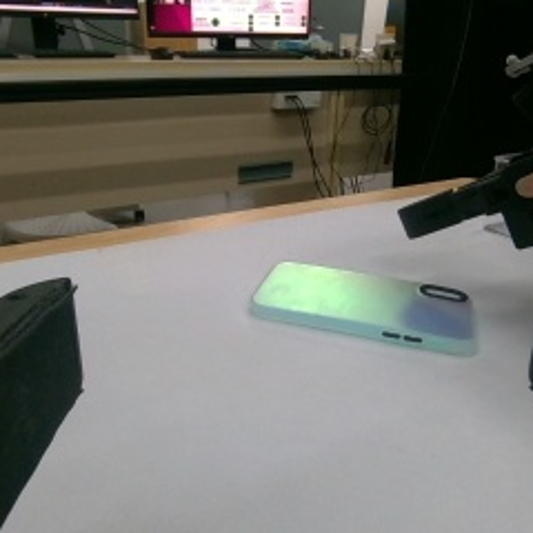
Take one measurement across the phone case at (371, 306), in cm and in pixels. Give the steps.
Real span ≈ 14.2 cm
Opposite edges: (261, 287), (473, 325)
Apparent span = √((473 - 261)² + (325 - 287)²) = 215 px
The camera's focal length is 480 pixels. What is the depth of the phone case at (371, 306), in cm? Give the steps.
Depth = focal length · real span / apparent span = 480 · 14.2 / 215 = 31.7 cm
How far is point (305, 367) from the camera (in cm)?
28.0
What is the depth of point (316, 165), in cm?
175.5
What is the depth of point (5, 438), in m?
0.068
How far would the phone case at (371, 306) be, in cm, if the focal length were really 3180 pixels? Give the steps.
Depth = focal length · real span / apparent span = 3180 · 14.2 / 215 = 210.0 cm
